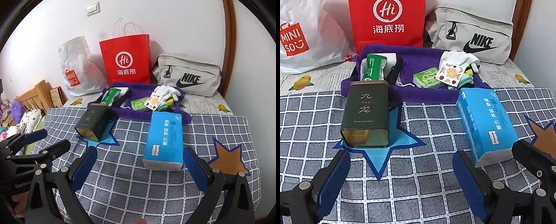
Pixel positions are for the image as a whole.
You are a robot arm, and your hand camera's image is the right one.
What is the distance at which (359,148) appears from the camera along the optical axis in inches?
11.08

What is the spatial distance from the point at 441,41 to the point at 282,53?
0.506 metres

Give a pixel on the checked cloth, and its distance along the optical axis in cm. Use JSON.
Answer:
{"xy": [293, 126], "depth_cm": 28.3}

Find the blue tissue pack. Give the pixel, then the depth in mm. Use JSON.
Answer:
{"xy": [485, 125], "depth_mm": 274}

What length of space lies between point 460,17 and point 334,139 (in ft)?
1.659

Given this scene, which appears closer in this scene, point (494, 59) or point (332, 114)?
point (332, 114)

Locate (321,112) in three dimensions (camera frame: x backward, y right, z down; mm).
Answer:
(-314, -213, 2)

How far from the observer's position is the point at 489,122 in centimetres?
27.8

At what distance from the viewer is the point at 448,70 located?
15.58 inches

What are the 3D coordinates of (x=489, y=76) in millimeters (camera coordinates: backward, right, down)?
(-487, 235, -113)

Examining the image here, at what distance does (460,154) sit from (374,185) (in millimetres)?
184

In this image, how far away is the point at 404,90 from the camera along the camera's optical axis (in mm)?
345

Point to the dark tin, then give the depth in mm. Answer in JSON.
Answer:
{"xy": [366, 115], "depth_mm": 256}

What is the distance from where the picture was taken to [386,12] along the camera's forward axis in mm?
402

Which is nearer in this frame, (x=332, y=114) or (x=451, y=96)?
(x=332, y=114)

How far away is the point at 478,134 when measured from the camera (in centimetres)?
26.5

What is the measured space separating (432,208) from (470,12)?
55.8cm

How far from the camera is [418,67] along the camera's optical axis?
460mm

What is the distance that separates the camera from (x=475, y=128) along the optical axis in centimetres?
27.6

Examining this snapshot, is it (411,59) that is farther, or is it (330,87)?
(411,59)
